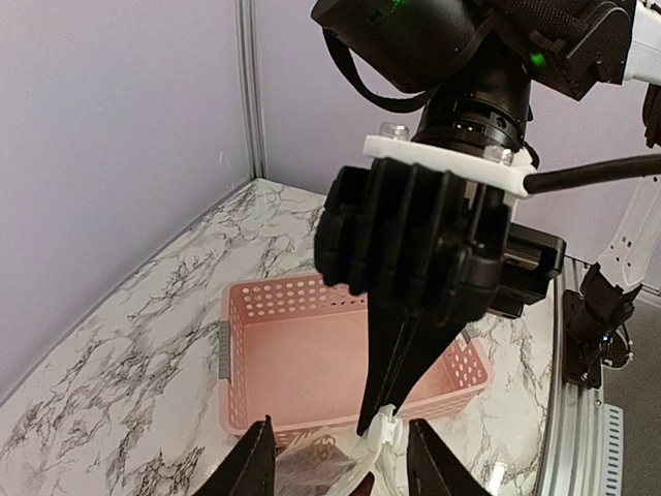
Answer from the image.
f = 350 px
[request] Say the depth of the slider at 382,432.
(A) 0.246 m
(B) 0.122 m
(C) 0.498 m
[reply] B
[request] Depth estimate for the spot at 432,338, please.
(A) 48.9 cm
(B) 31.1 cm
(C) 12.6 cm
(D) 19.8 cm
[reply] C
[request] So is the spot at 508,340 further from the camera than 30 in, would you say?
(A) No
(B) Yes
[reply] A
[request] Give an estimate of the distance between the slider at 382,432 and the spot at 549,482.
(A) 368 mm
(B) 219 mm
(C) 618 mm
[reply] A
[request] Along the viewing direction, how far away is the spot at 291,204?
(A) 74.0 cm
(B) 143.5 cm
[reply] A
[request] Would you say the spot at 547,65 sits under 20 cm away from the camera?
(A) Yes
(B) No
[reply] A
